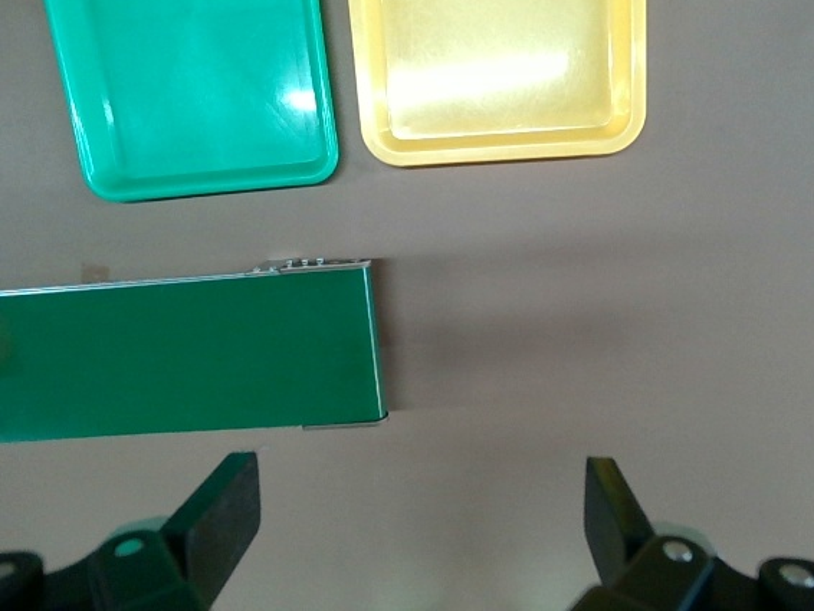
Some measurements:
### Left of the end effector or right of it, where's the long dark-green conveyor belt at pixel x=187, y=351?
My answer: left.

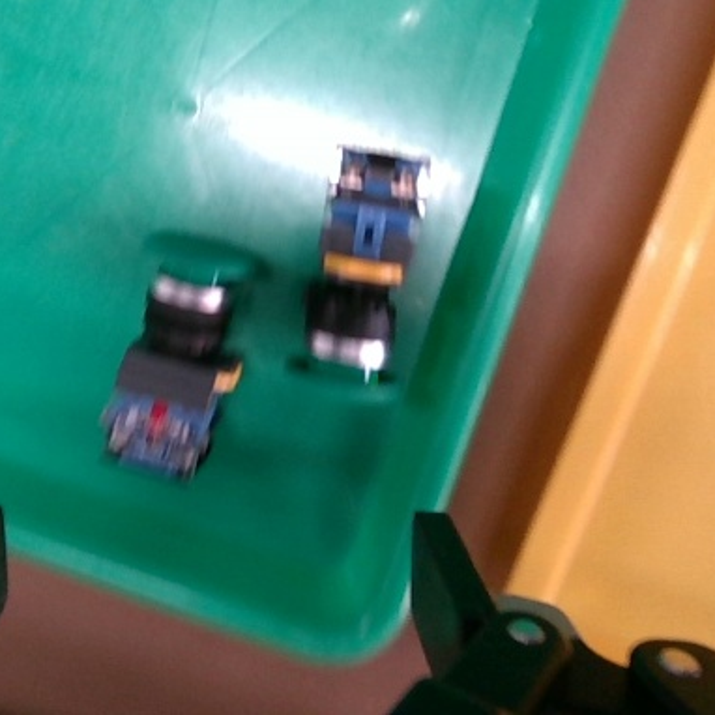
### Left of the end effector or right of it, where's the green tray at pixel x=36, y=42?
My answer: left.

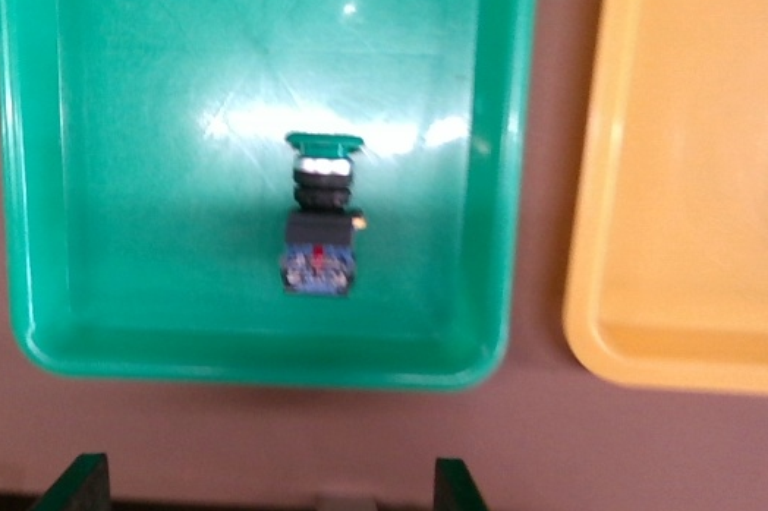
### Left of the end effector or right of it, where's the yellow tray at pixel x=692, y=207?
My answer: right.

